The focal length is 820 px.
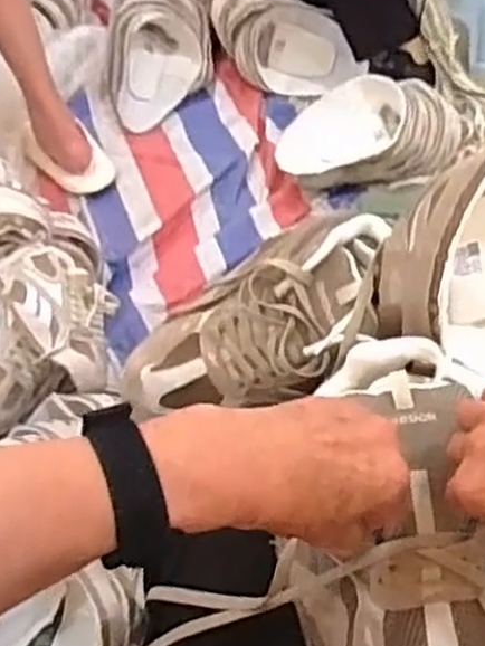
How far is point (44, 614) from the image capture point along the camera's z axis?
0.93 metres

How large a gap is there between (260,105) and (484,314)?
1.23 m

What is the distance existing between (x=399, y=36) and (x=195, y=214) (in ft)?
1.74

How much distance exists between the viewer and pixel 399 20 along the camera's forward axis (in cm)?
159.1

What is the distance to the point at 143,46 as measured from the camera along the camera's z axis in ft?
5.73

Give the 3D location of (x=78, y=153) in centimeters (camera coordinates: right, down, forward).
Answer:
(-30.3, -31.1, 160.9)

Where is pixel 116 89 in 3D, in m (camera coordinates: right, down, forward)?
(-0.255, -0.474, 1.780)

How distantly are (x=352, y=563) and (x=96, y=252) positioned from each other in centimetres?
104.1

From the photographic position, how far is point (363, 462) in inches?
14.88

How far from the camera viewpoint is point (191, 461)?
34.1cm

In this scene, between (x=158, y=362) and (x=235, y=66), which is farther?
(x=235, y=66)

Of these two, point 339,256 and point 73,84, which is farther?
point 73,84

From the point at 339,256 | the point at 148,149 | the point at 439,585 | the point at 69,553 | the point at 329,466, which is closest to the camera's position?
the point at 69,553

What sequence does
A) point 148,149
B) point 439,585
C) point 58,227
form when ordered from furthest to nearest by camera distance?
1. point 148,149
2. point 58,227
3. point 439,585

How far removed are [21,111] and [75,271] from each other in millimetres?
649

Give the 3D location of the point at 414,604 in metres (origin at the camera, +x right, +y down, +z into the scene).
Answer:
(0.093, 0.153, 0.425)

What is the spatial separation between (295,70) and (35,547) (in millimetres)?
1621

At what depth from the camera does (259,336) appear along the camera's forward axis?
0.62 meters

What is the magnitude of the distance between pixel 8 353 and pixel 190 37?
99.1 cm

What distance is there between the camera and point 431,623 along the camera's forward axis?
0.41 m

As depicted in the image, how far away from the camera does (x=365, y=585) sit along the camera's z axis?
0.44 metres

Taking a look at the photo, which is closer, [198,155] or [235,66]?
[198,155]

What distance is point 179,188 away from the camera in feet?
5.13
